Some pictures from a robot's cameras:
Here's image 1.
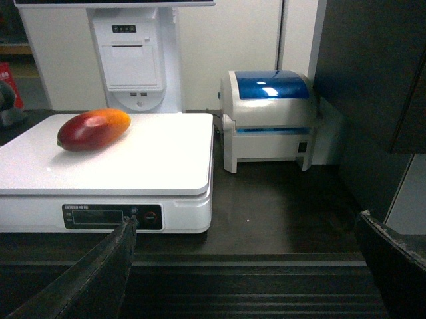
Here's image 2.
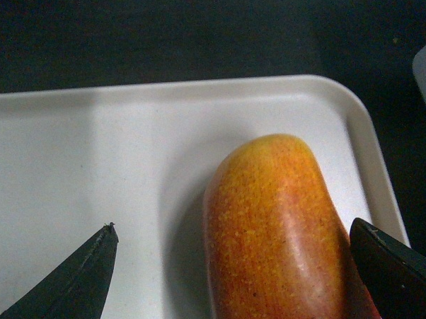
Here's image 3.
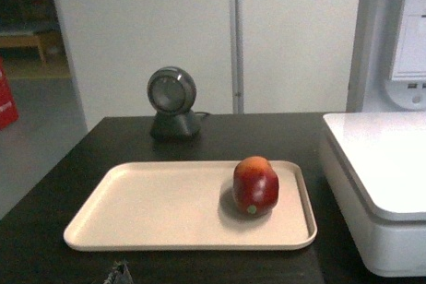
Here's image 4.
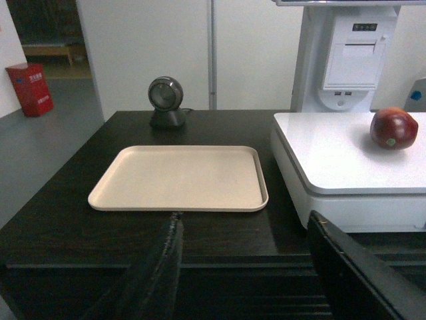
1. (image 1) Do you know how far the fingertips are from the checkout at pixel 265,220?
332 mm
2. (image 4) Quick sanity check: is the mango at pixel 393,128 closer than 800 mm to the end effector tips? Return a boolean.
true
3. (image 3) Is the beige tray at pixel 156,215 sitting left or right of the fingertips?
left
